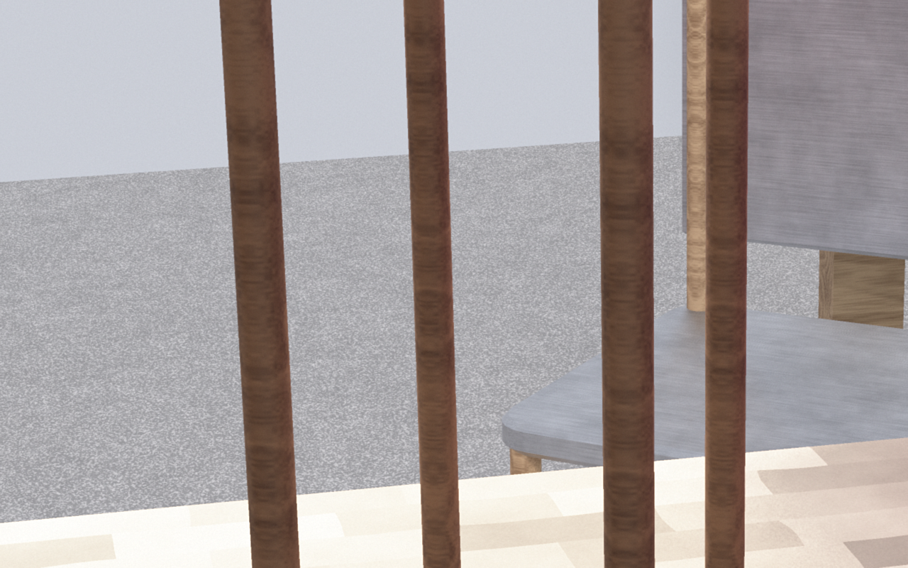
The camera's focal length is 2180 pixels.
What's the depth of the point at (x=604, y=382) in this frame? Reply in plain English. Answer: From the look of it, the point at (x=604, y=382) is 38.7cm from the camera.
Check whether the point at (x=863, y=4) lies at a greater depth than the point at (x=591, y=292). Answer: Nope.
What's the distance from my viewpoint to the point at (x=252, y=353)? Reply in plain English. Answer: The depth of the point at (x=252, y=353) is 40.3cm.
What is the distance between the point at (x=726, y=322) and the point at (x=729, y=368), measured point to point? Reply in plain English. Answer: The estimated distance from the point at (x=729, y=368) to the point at (x=726, y=322) is 1.1cm.
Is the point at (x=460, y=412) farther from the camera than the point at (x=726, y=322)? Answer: Yep.
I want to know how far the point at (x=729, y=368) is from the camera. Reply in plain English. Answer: In this image, the depth of the point at (x=729, y=368) is roughly 49.3cm.
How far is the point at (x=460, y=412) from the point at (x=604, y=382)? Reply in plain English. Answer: The direct distance between the point at (x=460, y=412) and the point at (x=604, y=382) works out to 297.7cm.
